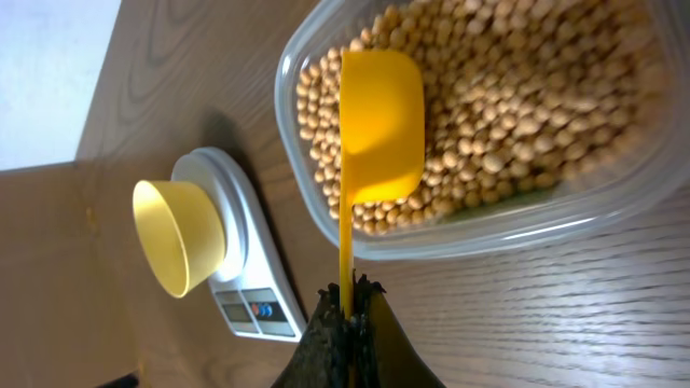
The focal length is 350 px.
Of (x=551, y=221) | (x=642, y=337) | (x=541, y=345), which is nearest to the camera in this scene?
(x=551, y=221)

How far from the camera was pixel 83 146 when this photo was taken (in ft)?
2.768

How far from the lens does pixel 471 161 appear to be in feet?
0.487

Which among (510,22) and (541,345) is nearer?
(510,22)

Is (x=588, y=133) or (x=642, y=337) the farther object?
(x=642, y=337)

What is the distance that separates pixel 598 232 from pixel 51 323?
1.132m

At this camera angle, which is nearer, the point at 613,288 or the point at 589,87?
the point at 589,87

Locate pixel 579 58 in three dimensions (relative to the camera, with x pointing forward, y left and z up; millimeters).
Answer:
(125, -86, 48)

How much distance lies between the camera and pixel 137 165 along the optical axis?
23.40 inches

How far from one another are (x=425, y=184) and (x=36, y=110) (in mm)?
824

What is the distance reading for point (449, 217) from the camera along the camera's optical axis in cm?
14.9

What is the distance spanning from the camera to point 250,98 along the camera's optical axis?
1.067ft

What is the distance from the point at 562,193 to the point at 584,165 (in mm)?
16

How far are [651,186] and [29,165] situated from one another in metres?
1.203

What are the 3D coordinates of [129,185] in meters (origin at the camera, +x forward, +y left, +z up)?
(0.651, 0.397, 0.011)

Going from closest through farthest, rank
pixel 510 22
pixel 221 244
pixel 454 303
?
pixel 510 22 → pixel 454 303 → pixel 221 244

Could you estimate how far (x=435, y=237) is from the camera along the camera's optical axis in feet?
0.459

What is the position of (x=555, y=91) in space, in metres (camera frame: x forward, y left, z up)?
(0.129, -0.079, 0.037)

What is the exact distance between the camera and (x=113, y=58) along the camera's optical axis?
0.554 m

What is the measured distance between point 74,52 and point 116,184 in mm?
263

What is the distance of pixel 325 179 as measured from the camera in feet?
0.600

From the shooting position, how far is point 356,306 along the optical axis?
0.263ft

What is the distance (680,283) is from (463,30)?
14.1cm
